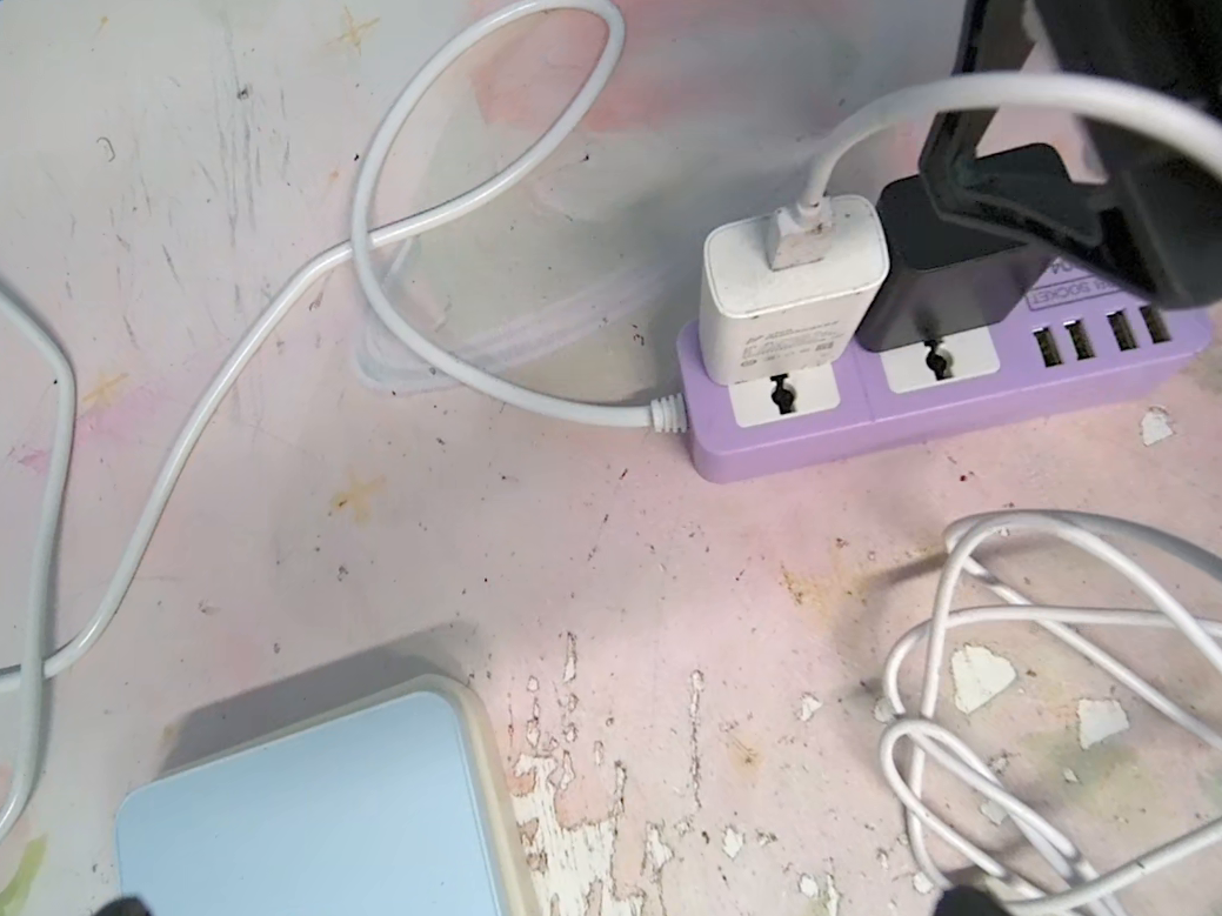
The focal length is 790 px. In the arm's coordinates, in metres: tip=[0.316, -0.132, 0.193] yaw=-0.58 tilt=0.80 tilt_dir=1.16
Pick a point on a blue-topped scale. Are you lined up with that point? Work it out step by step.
Blue-topped scale: pixel (321, 908)
Spot straight below the gripper: (637, 789)
Error right in the image ≈ -0.097 m
Error up in the image ≈ -0.031 m
Image right, in the arm's axes = (cos(yaw), sin(yaw)) = (cos(-0.58), sin(-0.58)) = (0.836, -0.548)
Image up, in the arm's axes = (-sin(yaw), cos(yaw)) = (0.548, 0.836)
Move = error right × image right + error up × image up = -0.097 × (0.836, -0.548) + (-0.031) × (0.548, 0.836) = (-0.098, 0.027) m
New position = tip + move = (0.316, -0.132) + (-0.098, 0.027) = (0.218, -0.105) m
Distance to move = √((-0.098)² + 0.027²) = 0.102 m
Lined up (within 0.02 m)? 0.102 ≥ 0.02, so no
